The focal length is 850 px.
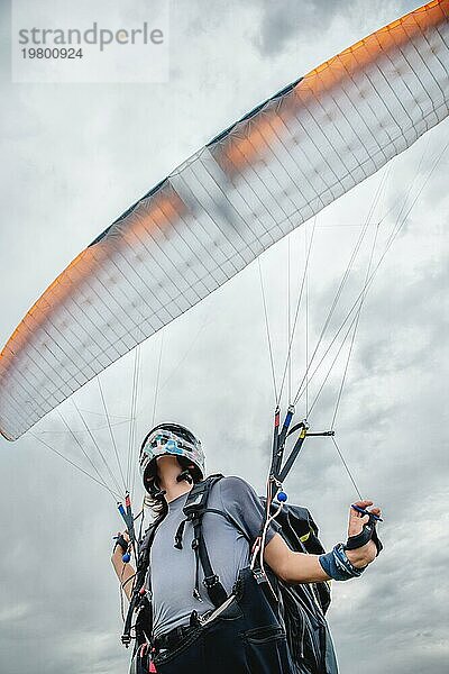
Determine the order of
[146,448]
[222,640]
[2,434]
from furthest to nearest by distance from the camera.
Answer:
[2,434] → [146,448] → [222,640]

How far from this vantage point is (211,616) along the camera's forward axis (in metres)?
3.12

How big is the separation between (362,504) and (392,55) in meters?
4.24

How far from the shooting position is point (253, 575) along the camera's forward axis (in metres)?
3.10

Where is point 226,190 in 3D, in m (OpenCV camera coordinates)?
(0.01, -1.09, 6.31)

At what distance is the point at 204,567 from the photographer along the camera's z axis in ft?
10.6

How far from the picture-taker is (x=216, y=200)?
250 inches

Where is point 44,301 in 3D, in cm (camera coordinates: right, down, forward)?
(-147, -29, 688)

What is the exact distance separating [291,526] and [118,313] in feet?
11.0

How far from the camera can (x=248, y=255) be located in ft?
21.4

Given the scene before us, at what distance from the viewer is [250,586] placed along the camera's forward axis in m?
3.07

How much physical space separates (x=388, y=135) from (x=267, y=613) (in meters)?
4.35

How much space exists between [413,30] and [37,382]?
13.5 feet

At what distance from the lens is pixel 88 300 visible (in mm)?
6684

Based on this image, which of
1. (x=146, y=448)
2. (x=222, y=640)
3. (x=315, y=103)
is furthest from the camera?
(x=315, y=103)

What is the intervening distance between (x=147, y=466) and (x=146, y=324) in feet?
10.0

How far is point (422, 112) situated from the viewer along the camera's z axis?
6.40m

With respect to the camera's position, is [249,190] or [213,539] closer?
[213,539]

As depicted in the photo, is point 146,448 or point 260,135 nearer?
point 146,448

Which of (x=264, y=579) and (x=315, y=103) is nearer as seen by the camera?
(x=264, y=579)

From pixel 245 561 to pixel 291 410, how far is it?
1734 mm

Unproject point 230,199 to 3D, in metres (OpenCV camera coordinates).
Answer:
(0.05, -1.04, 6.37)

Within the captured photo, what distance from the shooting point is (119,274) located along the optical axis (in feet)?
21.6
